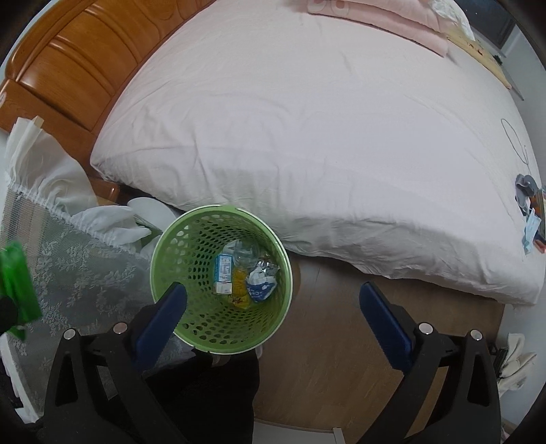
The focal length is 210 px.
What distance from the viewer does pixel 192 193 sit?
42.7cm

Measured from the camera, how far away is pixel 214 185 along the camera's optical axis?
413 millimetres

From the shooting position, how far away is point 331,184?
0.371 m

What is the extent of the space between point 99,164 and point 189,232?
0.436 meters

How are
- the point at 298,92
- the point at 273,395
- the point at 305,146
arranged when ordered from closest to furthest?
the point at 305,146
the point at 298,92
the point at 273,395

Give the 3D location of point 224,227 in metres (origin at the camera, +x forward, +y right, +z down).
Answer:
(0.468, -0.108, 0.007)

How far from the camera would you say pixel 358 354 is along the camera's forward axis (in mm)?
775

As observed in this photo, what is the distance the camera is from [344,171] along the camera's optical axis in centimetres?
37.3

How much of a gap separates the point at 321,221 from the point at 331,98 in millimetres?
293

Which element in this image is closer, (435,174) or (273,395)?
(435,174)

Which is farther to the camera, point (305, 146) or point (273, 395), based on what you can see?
point (273, 395)

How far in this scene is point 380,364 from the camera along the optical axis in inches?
29.42

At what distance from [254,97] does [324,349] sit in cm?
96.8

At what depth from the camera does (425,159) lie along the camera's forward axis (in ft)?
1.196

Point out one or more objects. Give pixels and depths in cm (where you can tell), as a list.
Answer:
- small carton [224,270]: 54.1 cm
- crumpled blue-silver packet [261,280]
- yellow wrapper [239,285]: 55.1 cm
- green bag [17,283]
- basket [191,246]: 46.1 cm

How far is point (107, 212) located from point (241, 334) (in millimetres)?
331

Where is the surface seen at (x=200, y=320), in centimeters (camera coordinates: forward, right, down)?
(40.7, -15.7, 20.7)

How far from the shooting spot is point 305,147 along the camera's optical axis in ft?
1.282
